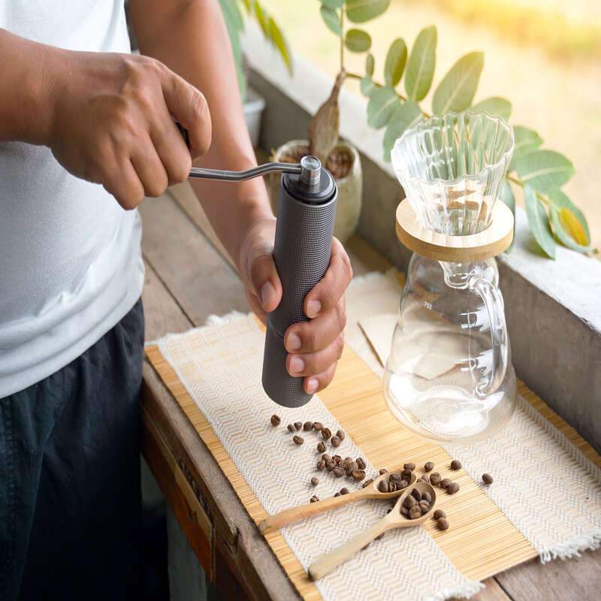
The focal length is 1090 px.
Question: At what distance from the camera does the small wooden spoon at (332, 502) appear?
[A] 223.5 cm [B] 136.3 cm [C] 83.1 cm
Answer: C

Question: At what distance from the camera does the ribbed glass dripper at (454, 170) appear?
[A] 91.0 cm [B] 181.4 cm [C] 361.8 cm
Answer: A

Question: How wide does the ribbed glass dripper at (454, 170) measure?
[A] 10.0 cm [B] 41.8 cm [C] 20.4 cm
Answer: A

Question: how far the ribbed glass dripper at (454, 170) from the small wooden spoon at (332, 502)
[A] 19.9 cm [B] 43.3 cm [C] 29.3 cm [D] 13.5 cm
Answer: C

